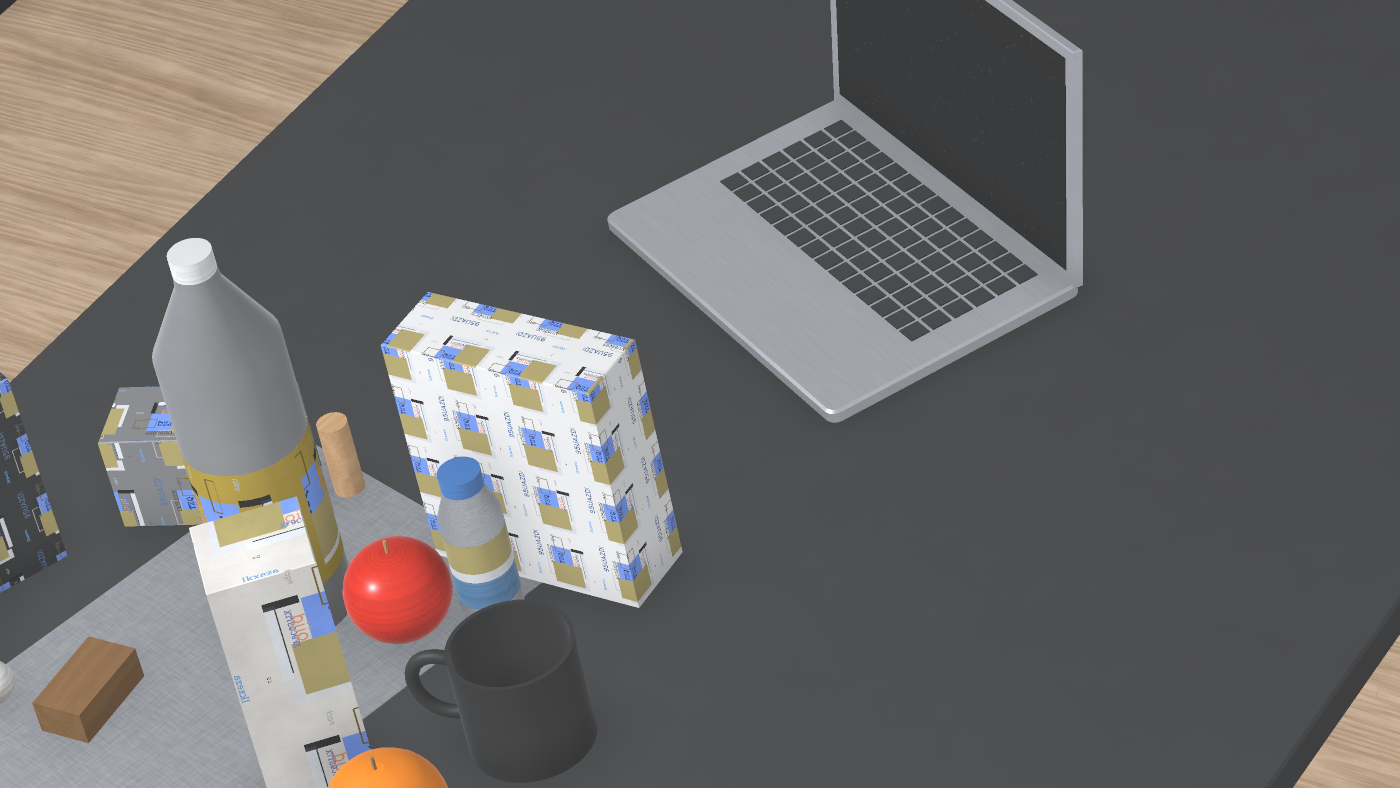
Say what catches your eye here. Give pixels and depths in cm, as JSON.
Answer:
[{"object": "box", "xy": [540, 440], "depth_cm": 303.8}, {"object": "mug", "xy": [514, 690], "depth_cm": 293.4}]

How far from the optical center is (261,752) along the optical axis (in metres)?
2.950

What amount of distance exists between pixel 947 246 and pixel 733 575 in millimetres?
361

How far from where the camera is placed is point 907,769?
2.936 metres

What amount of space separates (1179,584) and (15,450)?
2.679 ft

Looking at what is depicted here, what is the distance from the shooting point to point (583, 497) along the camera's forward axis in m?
3.053

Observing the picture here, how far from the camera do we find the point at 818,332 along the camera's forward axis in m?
3.284

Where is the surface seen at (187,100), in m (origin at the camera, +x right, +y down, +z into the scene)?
(-0.547, -0.313, 4.848)

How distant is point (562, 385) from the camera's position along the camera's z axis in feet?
9.818

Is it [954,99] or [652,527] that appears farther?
[954,99]

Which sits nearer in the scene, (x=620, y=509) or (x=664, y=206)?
(x=620, y=509)

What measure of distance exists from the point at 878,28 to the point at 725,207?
0.177 metres

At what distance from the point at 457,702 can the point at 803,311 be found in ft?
1.581

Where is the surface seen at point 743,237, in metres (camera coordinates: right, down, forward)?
(0.032, -0.117, 3.387)

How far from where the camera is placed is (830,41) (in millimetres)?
3587

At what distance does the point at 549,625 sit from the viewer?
300.2cm

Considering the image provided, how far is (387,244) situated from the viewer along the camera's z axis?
3475 millimetres

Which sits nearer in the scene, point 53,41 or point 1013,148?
point 1013,148
